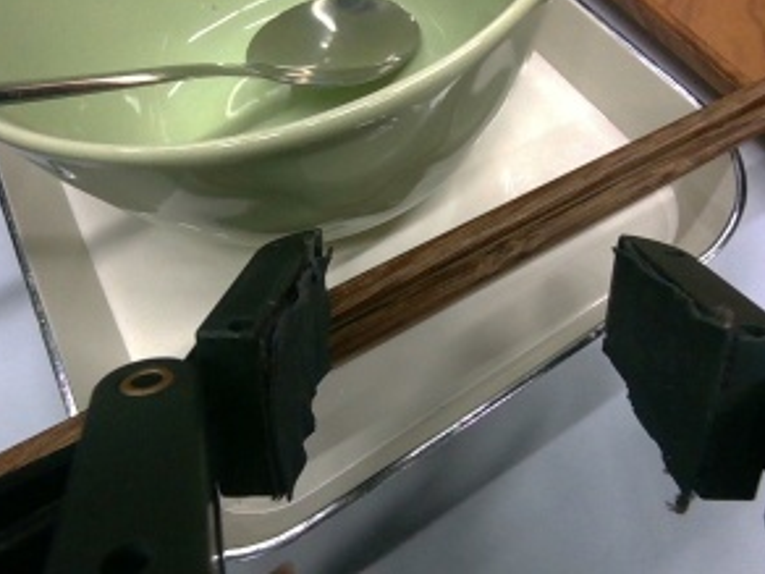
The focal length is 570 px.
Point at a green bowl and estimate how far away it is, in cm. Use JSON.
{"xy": [252, 161], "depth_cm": 7.7}
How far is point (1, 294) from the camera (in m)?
0.144
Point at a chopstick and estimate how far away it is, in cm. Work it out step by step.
Pixel: (410, 287)
Endpoints: (610, 153), (635, 200)
Apparent size = sqrt((635 - 610)^2 + (200 - 153)^2) = 53 px
Real size ≈ 1.1 cm
Distance = focal length * real size / apparent size = 570 * 1.1 / 53 = 11.8 cm
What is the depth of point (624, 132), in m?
0.148
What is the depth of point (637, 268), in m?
0.085
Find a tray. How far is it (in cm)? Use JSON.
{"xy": [129, 279], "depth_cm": 14.0}
